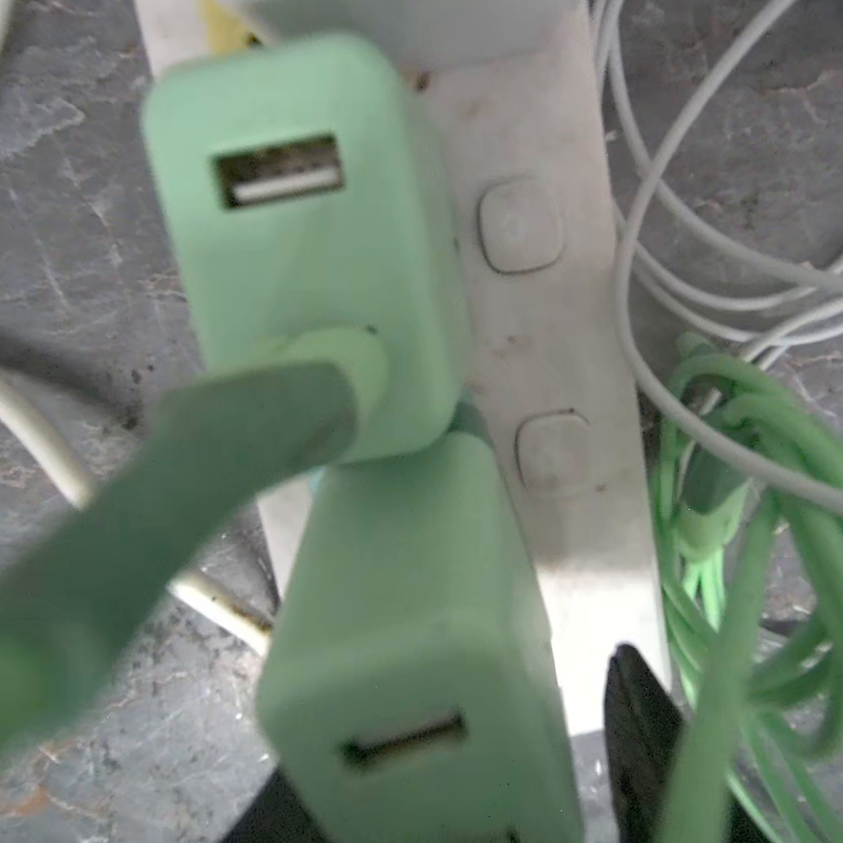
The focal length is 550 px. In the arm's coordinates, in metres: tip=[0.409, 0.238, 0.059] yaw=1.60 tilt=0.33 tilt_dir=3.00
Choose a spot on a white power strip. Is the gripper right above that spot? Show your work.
White power strip: at (540, 119)
Going straight down, the gripper lands at: (485, 534)
Offset right in the image ≈ 0.010 m
Offset up in the image ≈ 0.089 m
Image right, in the arm's axes = (cos(yaw), sin(yaw)) = (cos(1.60), sin(1.60)) = (-0.029, 1.000)
Image up, in the arm's axes = (-sin(yaw), cos(yaw)) = (-1.000, -0.029)
Move = offset right · image right + offset up · image up = 0.010 · (-0.029, 1.000) + 0.089 · (-1.000, -0.029) = (-0.089, 0.007) m
Goal = tip + move = (0.409, 0.238) + (-0.089, 0.007) = (0.320, 0.245) m
Length of the move = √((-0.089)² + 0.007²) = 0.089 m
Lined up (within 0.02 m)? 0.089 ≥ 0.02, so no
